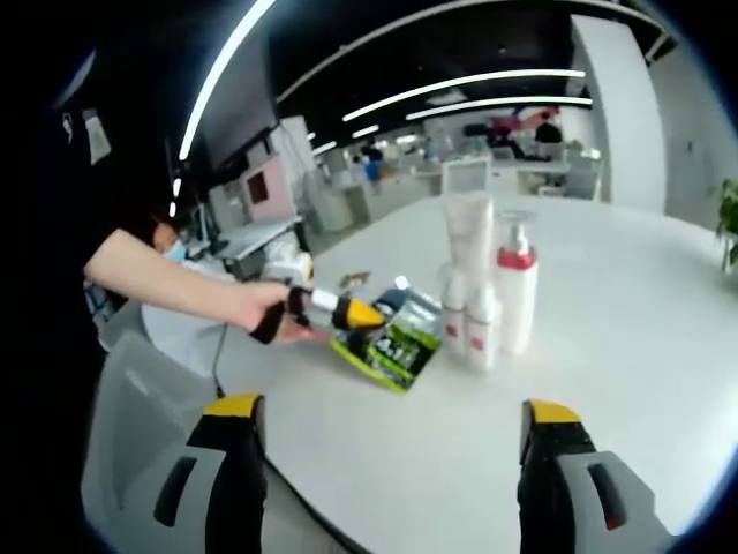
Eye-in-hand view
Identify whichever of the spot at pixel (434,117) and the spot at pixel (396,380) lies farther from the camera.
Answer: The spot at pixel (434,117)
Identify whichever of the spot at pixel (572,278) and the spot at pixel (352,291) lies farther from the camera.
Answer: The spot at pixel (352,291)
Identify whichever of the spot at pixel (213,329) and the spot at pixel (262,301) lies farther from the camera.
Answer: The spot at pixel (213,329)
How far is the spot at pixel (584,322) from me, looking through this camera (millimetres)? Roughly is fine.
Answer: 256 mm
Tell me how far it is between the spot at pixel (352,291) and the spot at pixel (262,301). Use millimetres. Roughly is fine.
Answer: 229 mm
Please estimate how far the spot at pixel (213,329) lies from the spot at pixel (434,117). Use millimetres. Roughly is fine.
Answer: 4448 mm
